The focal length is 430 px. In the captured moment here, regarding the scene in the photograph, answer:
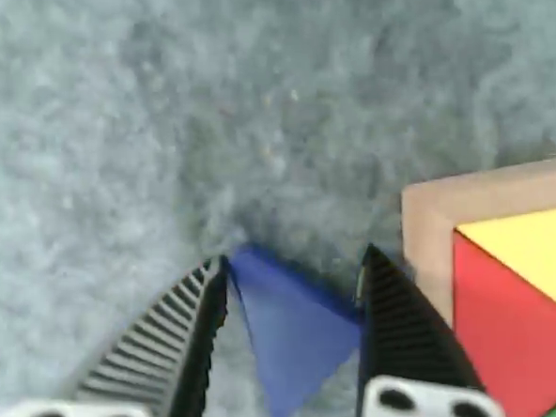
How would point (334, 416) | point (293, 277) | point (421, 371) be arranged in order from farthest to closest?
point (334, 416), point (293, 277), point (421, 371)

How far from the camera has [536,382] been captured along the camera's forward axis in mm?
122

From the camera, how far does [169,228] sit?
0.101 m

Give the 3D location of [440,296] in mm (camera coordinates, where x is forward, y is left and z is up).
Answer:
(109, -40, -22)

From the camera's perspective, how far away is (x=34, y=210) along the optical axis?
0.325ft

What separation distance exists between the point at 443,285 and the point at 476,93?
1.80 inches

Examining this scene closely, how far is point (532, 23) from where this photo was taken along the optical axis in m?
0.087

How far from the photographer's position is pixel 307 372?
0.363 ft

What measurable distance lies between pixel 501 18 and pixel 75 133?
0.091 meters

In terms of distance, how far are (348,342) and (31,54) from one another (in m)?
0.096

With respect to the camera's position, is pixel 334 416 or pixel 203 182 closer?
pixel 203 182

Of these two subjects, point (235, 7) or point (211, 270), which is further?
point (211, 270)

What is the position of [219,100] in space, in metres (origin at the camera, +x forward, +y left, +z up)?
(0.090, 0.012, 0.023)

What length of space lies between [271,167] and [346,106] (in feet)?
0.067

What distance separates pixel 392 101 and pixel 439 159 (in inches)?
0.70

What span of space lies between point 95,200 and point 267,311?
49 millimetres

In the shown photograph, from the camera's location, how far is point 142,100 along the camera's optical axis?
0.293ft

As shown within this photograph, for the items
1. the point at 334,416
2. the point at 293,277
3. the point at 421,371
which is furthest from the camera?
the point at 334,416

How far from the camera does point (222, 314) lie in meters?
0.109

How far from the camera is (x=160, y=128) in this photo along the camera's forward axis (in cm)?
9.1

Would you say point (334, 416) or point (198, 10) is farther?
point (334, 416)

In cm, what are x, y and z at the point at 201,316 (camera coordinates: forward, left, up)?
(9.4, 1.7, -2.4)

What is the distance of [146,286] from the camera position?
0.356 feet
